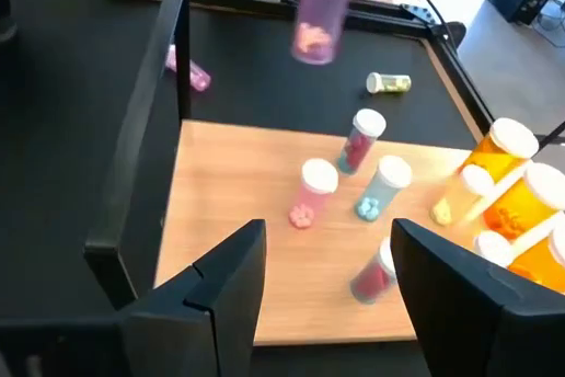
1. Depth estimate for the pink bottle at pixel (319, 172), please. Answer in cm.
25.2 centimetres.
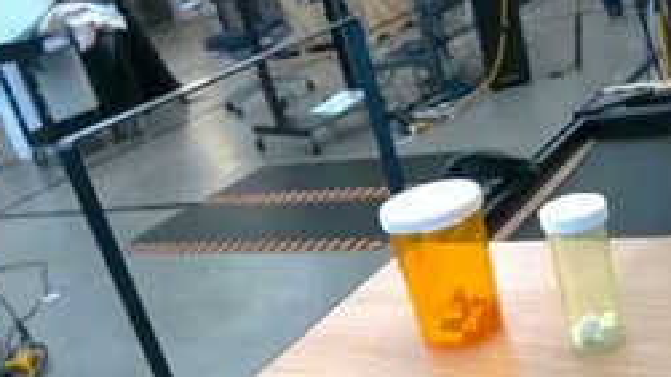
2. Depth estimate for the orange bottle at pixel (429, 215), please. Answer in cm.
36.7 centimetres.
